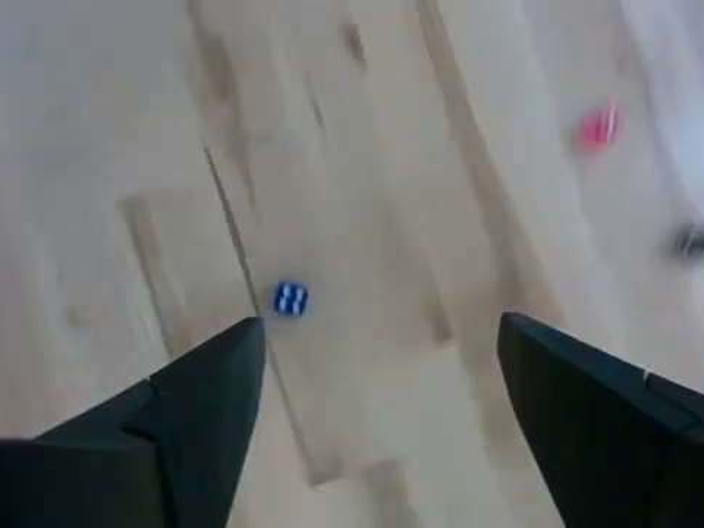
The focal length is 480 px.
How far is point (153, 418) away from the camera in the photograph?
62 millimetres

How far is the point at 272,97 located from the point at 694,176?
227mm

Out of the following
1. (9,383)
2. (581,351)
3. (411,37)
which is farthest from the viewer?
(411,37)

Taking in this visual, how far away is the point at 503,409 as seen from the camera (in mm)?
238

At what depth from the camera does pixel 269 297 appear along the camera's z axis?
224mm

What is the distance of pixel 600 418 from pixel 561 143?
0.207 meters

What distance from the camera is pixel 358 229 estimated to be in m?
0.231

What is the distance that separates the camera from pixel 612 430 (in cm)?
6.9

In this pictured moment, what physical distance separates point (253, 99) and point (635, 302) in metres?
0.220

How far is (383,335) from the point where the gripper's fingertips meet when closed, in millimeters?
123

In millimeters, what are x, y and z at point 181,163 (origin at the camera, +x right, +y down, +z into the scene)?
(-80, -47, 221)

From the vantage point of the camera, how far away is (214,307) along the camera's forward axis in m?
0.221

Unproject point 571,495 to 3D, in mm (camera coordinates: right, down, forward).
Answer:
(37, 39, 81)

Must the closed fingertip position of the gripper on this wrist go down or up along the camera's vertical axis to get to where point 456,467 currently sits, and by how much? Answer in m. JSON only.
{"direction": "down", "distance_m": 0.081}

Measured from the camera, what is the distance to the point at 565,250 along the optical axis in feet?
0.805

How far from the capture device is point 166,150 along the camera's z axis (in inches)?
8.68

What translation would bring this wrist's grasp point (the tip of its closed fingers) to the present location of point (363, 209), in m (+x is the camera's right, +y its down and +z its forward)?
(-0.004, -0.045, 0.123)

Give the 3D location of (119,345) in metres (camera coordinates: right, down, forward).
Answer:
(-0.105, 0.037, 0.214)

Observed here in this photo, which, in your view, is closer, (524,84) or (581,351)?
(581,351)

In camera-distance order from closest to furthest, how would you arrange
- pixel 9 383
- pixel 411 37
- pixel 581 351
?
1. pixel 581 351
2. pixel 9 383
3. pixel 411 37

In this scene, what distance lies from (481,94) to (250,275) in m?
0.147

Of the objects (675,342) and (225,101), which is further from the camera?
(675,342)

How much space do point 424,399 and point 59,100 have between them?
0.724ft

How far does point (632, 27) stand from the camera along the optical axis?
255 mm

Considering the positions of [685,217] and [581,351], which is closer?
[581,351]

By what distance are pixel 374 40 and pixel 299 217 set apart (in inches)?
3.80

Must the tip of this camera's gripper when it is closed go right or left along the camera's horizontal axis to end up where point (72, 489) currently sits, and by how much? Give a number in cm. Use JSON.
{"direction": "left", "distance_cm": 3.5}
